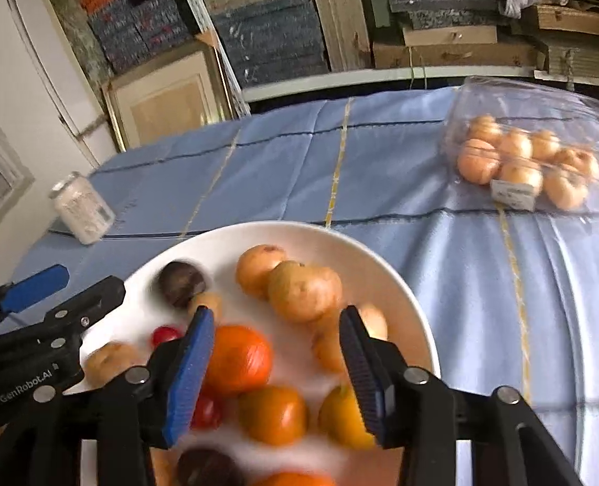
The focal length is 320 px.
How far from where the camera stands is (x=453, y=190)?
272 mm

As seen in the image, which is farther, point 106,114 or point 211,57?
point 106,114

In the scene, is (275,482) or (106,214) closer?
(275,482)

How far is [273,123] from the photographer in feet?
1.48

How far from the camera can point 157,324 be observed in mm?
245

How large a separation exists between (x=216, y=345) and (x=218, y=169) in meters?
0.29

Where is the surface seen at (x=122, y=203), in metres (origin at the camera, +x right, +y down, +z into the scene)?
(-0.267, -0.059, 0.434)

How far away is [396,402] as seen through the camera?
7.0 cm

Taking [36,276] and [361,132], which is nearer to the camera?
[36,276]

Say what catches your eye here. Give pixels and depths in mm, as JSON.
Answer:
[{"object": "yellowish russet fruit", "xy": [305, 291], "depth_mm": 192}]

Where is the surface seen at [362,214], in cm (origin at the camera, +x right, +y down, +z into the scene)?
(5.7, -2.6, 28.4)

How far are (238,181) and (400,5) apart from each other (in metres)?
0.96

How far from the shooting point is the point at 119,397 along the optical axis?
0.06 meters

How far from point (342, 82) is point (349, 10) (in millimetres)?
287

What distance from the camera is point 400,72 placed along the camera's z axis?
3.304ft

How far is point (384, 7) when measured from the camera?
0.94 m

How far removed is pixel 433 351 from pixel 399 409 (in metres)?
0.10

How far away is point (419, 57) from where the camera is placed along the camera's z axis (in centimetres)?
94.6
